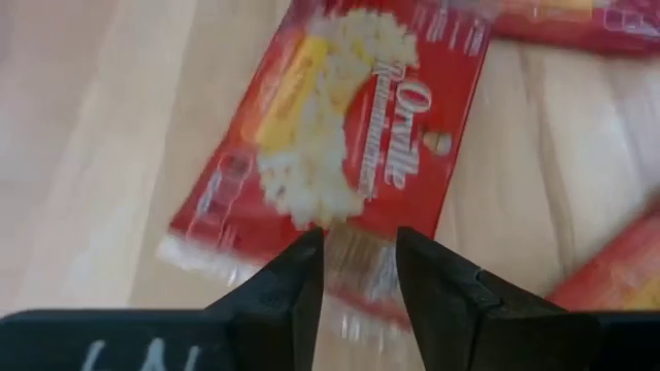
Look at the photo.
[request] Relative to the camera, is the point at (10, 198) farther off than the point at (573, 66)?
[A] No [B] Yes
[reply] A
[request] What depth does the camera see the point at (145, 18) at?
[A] 18.8 cm [B] 28.8 cm [C] 44.2 cm
[reply] A
[request] What distance separates the point at (333, 313) from the camera?
[A] 13.7 cm [B] 9.2 cm
[reply] A
[request] Find the distance between the point at (202, 246) and the camera.
[A] 14.1 cm [B] 28.8 cm [C] 6.9 cm [D] 3.4 cm
[reply] A
[request] From the camera, how far is the point at (136, 207)?
[A] 15.0 cm [B] 4.0 cm [C] 7.7 cm
[reply] A
[request] Where along the depth axis is the point at (263, 240), counting from the camera?
[A] 13.6 cm [B] 7.0 cm
[reply] A
[request] Tell me how far it is between the point at (10, 198) and the point at (136, 207).
[A] 5.7 cm [B] 2.6 cm
[reply] A
